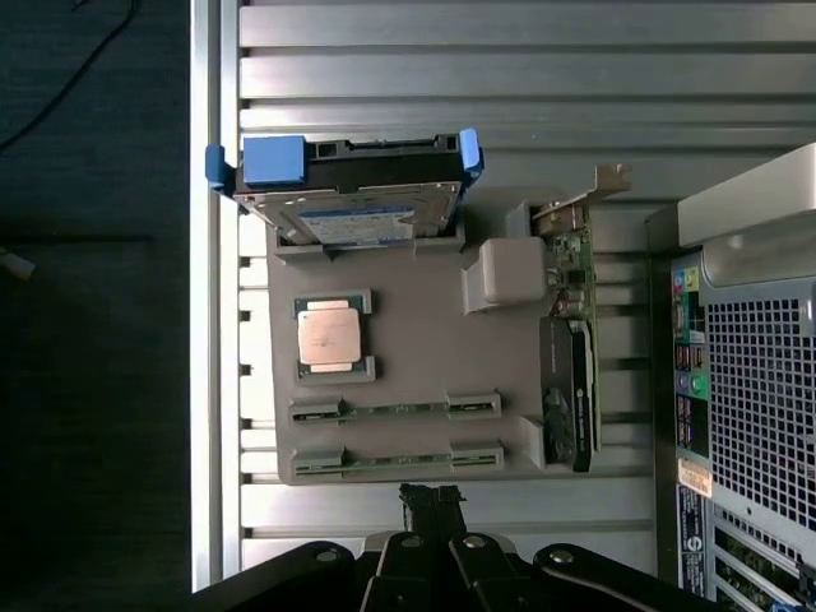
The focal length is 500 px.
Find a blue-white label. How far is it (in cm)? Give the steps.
Position in the image: (372, 226)
Edge pixels: (309, 229), (410, 224)
Span in the image = sqrt((410 - 309)^2 + (229 - 224)^2) = 101 px
True span: about 5.8 cm
Distance from the camera = focal length * true span / span in the image = 500 * 5.8 / 101 = 28.7 cm
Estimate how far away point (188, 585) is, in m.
1.17
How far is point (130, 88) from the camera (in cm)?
124.4
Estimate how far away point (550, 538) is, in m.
0.37
